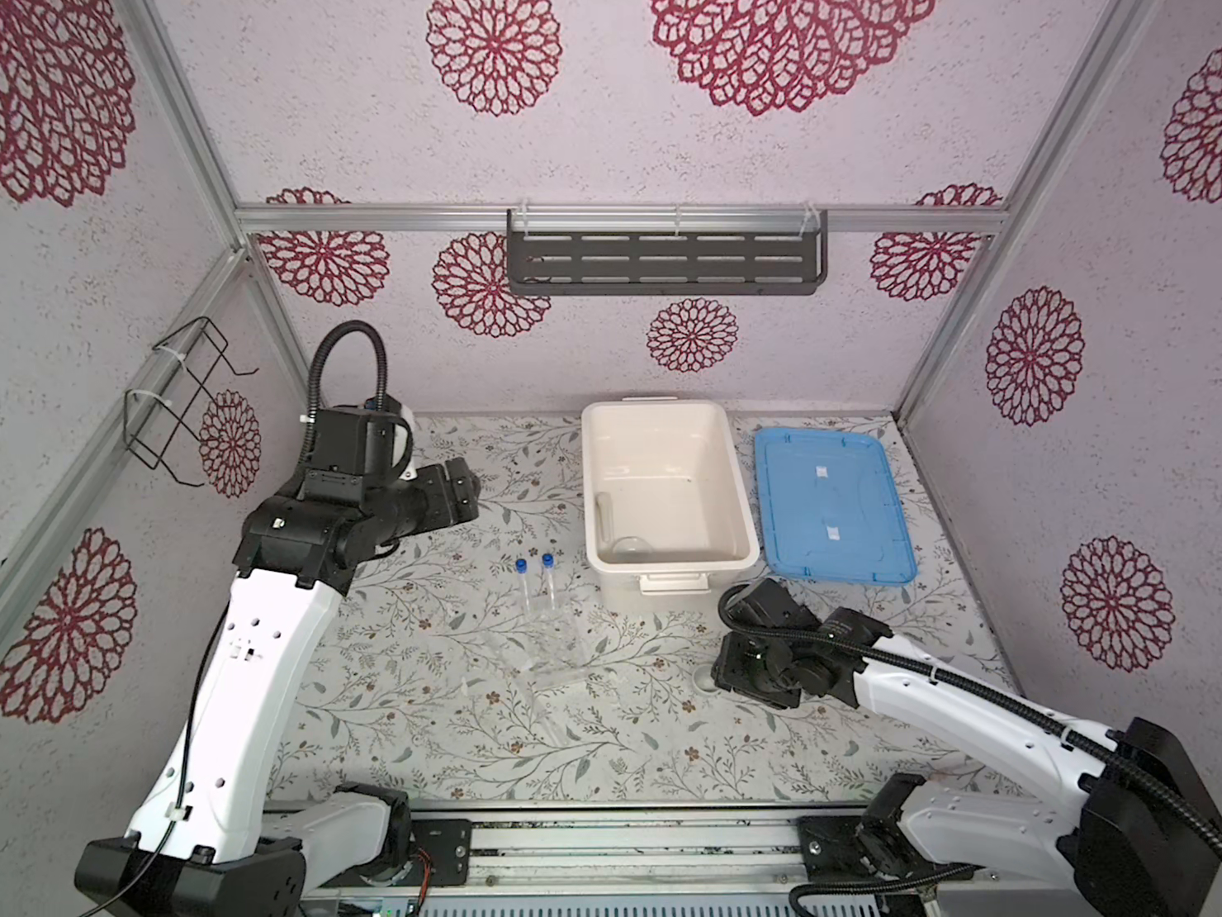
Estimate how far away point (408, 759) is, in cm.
83.0
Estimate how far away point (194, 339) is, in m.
0.828
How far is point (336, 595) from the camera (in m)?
0.470
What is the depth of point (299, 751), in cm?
83.4
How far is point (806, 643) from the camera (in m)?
0.599
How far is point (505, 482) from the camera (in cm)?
113.6
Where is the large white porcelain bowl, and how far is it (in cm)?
(631, 548), 101.9 cm
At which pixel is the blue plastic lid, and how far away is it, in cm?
(832, 509), 109.9 cm
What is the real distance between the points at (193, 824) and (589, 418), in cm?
74.8
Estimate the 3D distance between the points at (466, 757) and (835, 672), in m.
0.512
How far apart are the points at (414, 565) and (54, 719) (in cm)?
47.7
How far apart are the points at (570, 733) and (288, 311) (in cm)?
85.3
